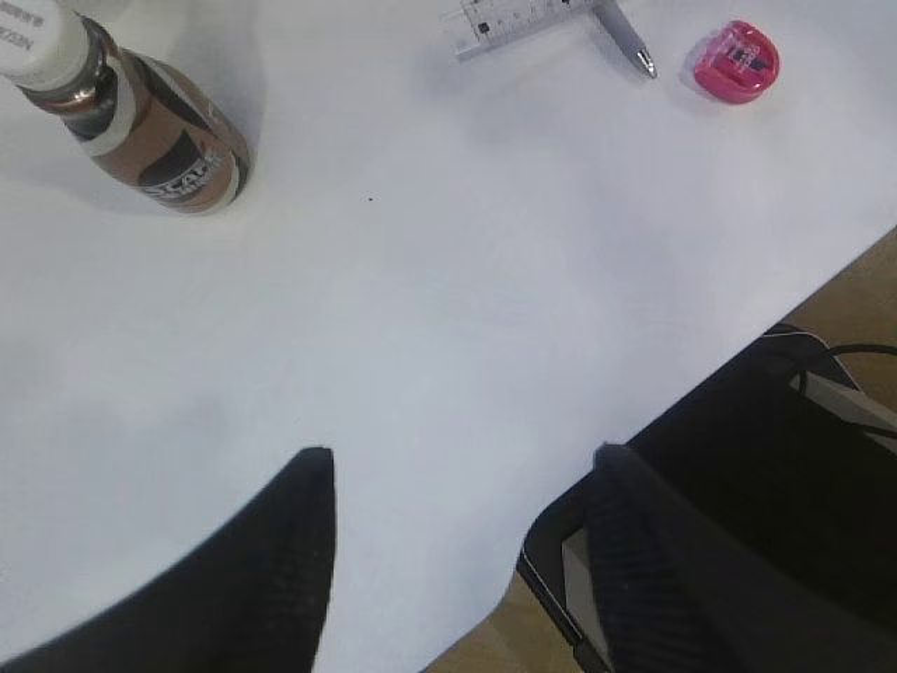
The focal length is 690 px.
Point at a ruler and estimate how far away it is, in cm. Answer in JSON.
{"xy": [481, 27], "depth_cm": 39.7}
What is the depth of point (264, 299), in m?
0.386
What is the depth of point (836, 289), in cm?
111.6
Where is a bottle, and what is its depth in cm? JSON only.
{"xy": [142, 119], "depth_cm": 28.2}
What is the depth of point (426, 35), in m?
0.397
